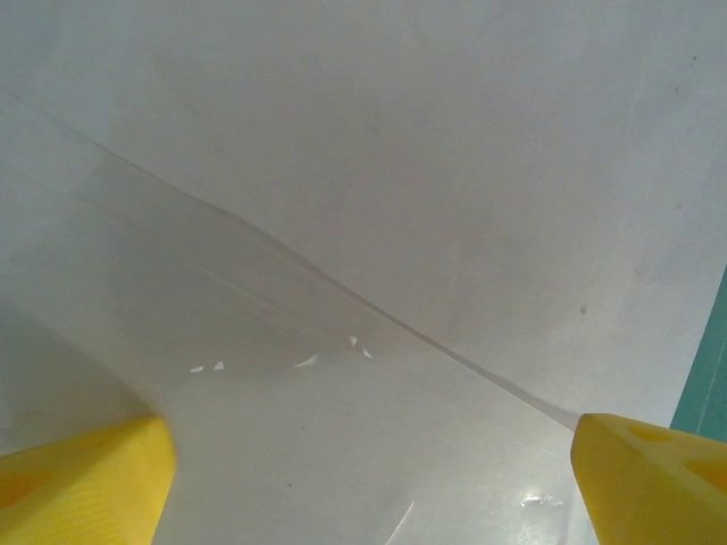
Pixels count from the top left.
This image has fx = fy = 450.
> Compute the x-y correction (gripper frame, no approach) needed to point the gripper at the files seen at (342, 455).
Left: 0.7 centimeters and down: 1.5 centimeters
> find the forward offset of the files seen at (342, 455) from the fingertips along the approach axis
0.9 centimeters
